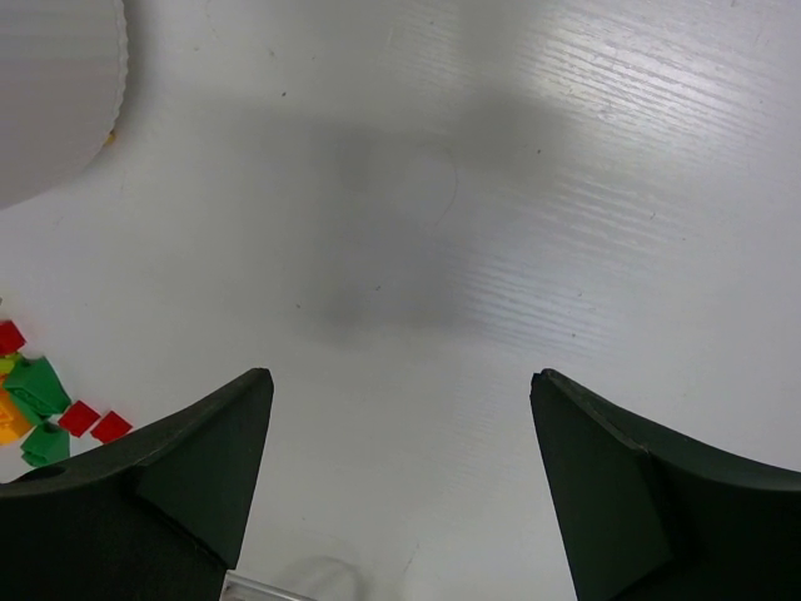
Input: Suppose a hand presses on the camera-view left side of the green brick at column 31, row 382 and shoves it sideways; will the green brick at column 31, row 382 go away from the gripper or toward the gripper?
Output: toward the gripper
Input: From the camera's perspective, if the gripper moves sideways to knock the green brick at column 31, row 382 aside, is the gripper side closest to the green brick at column 31, row 382 its left or right?
Output: left
